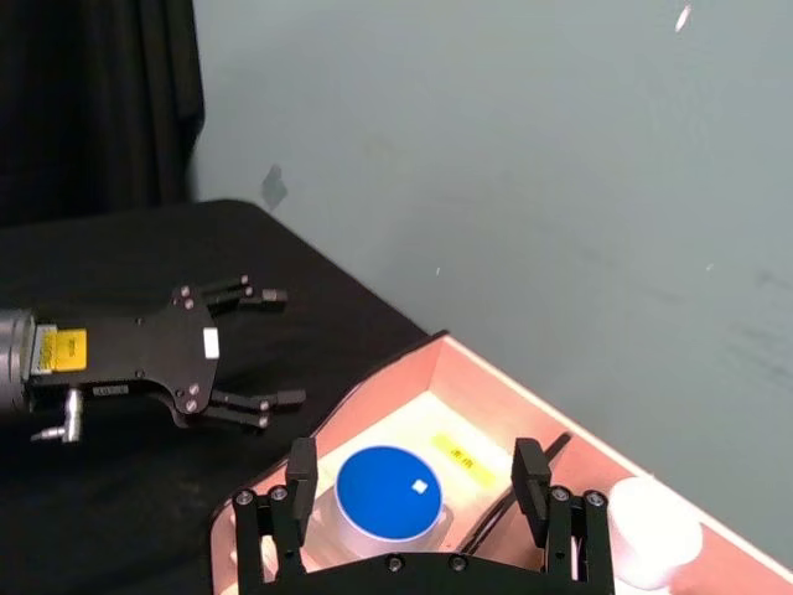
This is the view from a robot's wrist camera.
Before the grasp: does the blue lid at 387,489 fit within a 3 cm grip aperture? no
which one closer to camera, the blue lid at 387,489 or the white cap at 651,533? white cap
